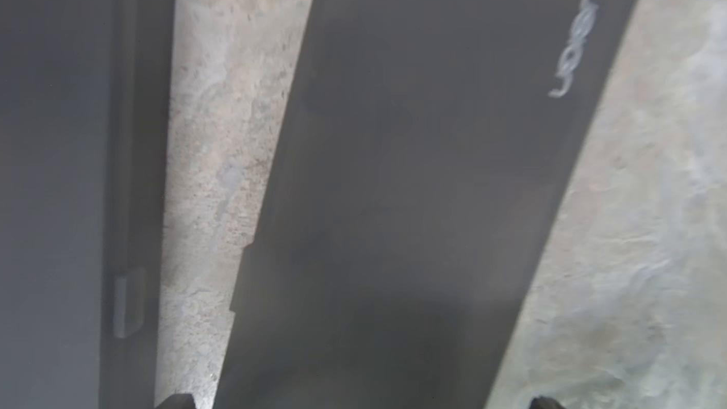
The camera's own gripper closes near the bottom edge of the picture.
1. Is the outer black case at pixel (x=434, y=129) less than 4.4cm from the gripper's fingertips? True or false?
False
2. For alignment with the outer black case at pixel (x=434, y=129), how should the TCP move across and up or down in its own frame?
2.1cm right / 6.1cm up
